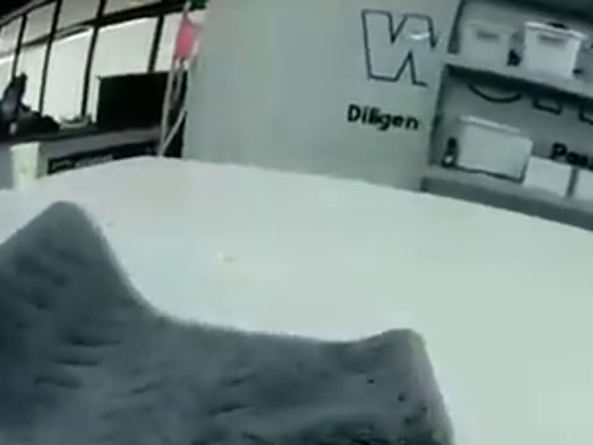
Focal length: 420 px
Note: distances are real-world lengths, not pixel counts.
Question: How far is the spot at (x=373, y=28) located from the spot at (x=574, y=79)? Don't use digits.
Answer: One hundred twenty-seven centimetres

Question: Find the depth of the spot at (x=205, y=127). Don't use digits.
Answer: Two hundred ninety-one centimetres

Question: What's the range from the camera to the spot at (x=373, y=28)? Don't use digits.
Answer: Two hundred forty-three centimetres

Question: Tell me how far into the scene the spot at (x=481, y=339) sits, measured from the camera. Don't use digits.
Answer: Twenty-eight centimetres

Question: am i right that the spot at (x=528, y=203) is further from camera than the spot at (x=467, y=22)
Answer yes or no.
Answer: Yes

